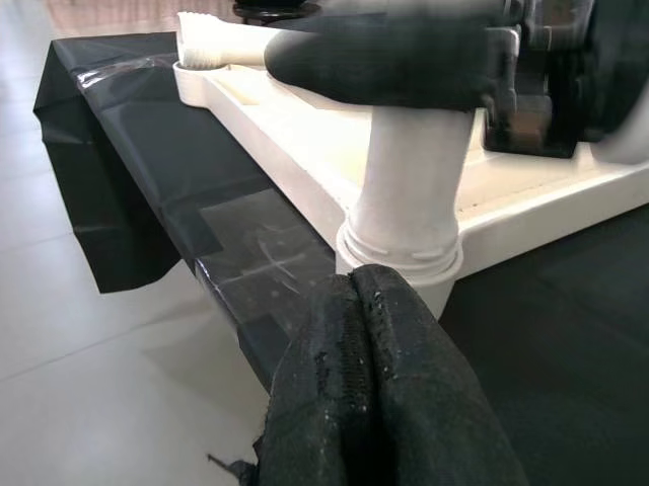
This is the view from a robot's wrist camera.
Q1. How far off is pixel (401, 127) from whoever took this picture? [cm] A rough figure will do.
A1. It's roughly 13 centimeters from the lens.

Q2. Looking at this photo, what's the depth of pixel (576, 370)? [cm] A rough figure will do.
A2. Looks like 17 centimeters.

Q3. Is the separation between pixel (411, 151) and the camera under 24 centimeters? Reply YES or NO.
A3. YES

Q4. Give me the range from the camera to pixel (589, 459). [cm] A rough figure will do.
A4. Somewhere near 14 centimeters.

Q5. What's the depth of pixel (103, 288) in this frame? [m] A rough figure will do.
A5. I'd say 0.75 meters.

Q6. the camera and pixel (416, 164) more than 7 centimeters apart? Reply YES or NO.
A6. YES

